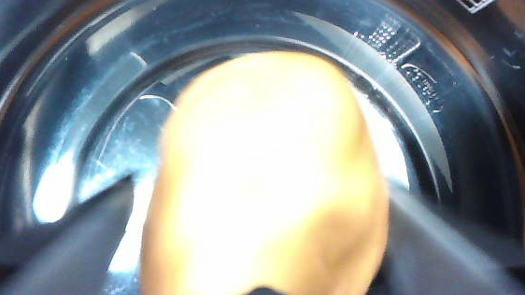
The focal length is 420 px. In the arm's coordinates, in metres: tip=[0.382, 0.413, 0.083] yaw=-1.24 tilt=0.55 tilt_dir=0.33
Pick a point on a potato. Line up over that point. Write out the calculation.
Potato: pixel (263, 197)
Going straight down, the gripper lands at: (256, 178)
Gap right in the picture ≈ 0.002 m
Gap up in the picture ≈ -0.004 m
Picture right, in the arm's axes = (cos(yaw), sin(yaw)) = (cos(-1.24), sin(-1.24)) = (0.325, -0.946)
Picture up, in the arm's axes = (-sin(yaw), cos(yaw)) = (0.946, 0.325)
Move = gap right * picture right + gap up * picture up = 0.002 * (0.325, -0.946) + (-0.004) * (0.946, 0.325) = (-0.003, -0.003) m
Target = tip + move = (0.382, 0.413) + (-0.003, -0.003) = (0.379, 0.410) m
Distance to move = sqrt((-0.003)^2 + (-0.003)^2) = 0.004 m
Lined up already (within 0.02 m)? 0.004 < 0.02, so yes
